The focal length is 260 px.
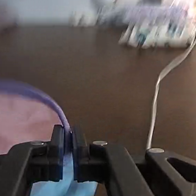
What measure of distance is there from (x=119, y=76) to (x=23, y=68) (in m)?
0.197

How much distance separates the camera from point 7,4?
3.407 feet

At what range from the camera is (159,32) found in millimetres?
571

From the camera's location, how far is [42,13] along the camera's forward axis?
38.93 inches

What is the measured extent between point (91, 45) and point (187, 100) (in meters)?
0.325

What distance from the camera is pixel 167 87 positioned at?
1.252 ft

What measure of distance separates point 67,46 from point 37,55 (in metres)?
0.083

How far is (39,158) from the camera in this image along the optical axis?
9.5 cm

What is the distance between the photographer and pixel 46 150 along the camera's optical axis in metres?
0.100

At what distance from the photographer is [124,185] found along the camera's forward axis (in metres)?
0.070

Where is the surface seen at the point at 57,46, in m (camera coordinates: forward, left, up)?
(0.630, 0.100, 0.128)

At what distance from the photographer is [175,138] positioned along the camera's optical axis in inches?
10.82

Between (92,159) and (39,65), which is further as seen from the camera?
(39,65)

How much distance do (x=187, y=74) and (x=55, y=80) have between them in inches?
8.82

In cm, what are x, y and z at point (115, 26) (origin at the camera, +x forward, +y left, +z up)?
(77.3, -5.7, 21.5)

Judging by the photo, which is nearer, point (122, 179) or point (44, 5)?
point (122, 179)

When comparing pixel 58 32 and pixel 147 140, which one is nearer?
pixel 147 140
